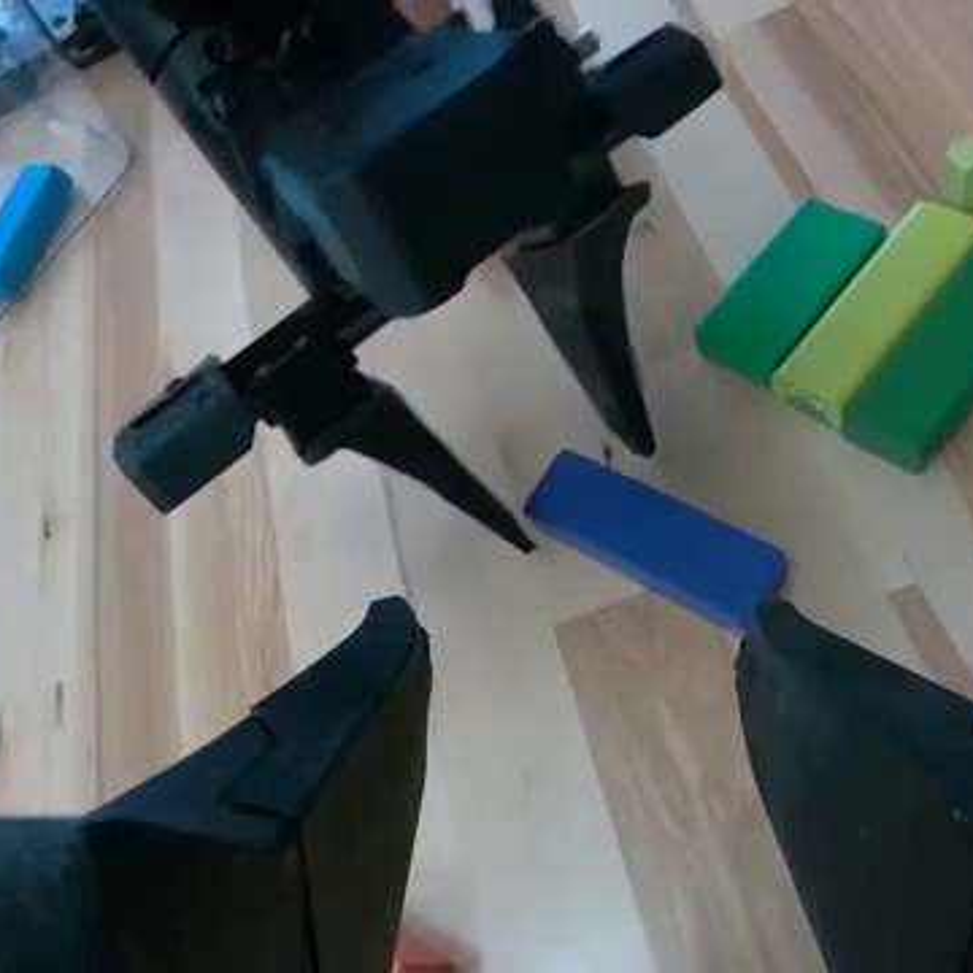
Operator: What would the green block seen at (752, 328) measure tip to tip in cm? Answer in a sentence.
Robot: Physically, the green block seen at (752, 328) is about 6.4 cm in length.
